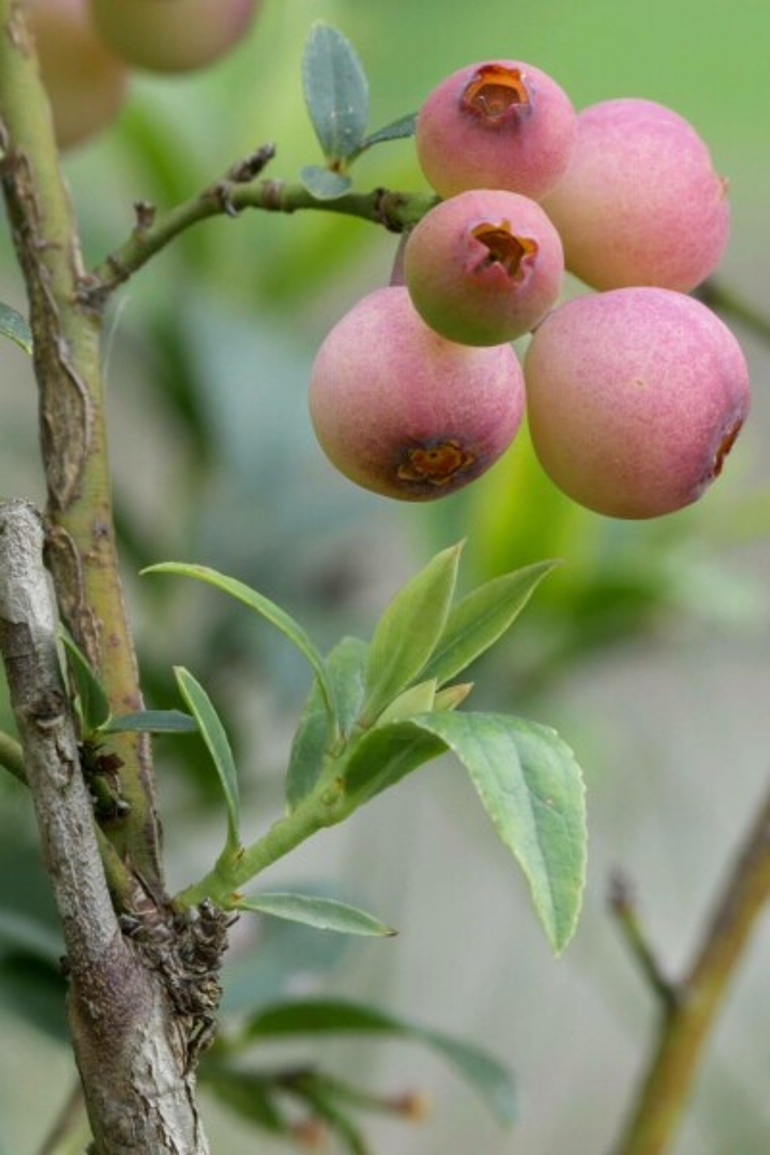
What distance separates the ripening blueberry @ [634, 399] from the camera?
Estimated at 16.2 cm.
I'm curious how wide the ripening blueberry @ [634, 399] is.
Something like 1.4 cm.
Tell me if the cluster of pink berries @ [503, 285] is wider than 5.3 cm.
Nope.
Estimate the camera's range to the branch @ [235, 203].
17.5 cm from the camera.
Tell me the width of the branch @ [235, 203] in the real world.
0.3 cm
